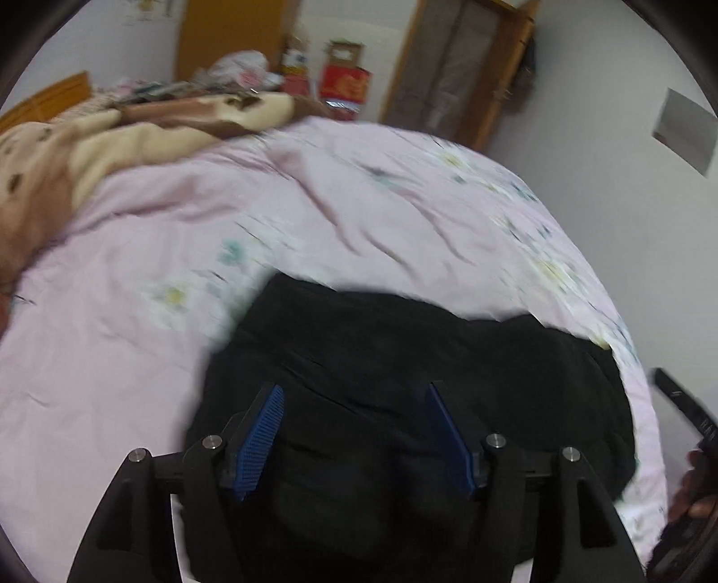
### Tell me the distance from the viewpoint to the pink floral bedspread at pixel <135, 368>. Not visible? Then just say "none".
Roughly 23.3cm from the viewpoint.

### Depth of the spot at <440, 109> from the viewer?
About 219.6cm from the camera.

